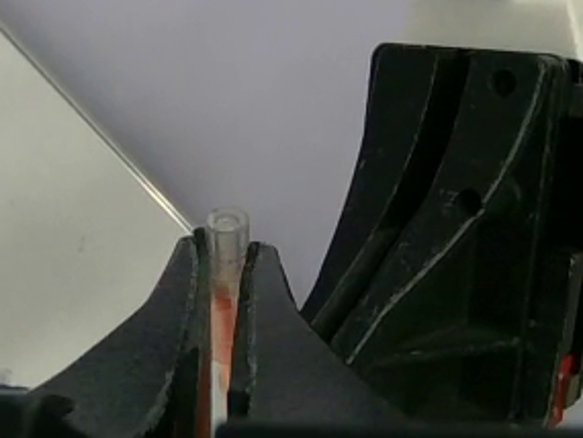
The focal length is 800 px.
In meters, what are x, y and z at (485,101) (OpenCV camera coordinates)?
(0.050, -0.031, 0.206)

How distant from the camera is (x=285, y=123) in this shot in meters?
0.753

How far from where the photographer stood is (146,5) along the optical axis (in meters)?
0.751

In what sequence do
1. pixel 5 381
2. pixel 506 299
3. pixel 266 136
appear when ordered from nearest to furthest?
1. pixel 506 299
2. pixel 5 381
3. pixel 266 136

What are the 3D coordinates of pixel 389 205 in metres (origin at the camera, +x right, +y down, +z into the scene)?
(0.025, -0.004, 0.210)

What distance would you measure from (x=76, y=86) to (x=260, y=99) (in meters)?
0.199

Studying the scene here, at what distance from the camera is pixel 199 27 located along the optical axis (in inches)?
29.29

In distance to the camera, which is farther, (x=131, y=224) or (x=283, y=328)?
(x=131, y=224)

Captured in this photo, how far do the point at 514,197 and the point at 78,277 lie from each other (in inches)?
18.51

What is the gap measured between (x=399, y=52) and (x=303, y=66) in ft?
1.678

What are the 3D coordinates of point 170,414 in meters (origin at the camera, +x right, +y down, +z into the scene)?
(-0.011, 0.018, 0.073)

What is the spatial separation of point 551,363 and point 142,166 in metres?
0.645

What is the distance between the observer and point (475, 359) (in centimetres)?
21.6

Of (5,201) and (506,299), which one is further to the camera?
(5,201)

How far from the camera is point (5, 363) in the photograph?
525mm

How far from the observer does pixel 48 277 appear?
596 mm

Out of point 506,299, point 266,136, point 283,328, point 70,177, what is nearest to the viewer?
point 283,328

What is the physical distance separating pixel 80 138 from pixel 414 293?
0.586 metres

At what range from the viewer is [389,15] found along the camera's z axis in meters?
0.689

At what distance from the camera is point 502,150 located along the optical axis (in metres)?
0.200

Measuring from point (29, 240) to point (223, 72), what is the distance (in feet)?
0.829

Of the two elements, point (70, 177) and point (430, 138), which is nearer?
point (430, 138)

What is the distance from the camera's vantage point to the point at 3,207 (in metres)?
0.606
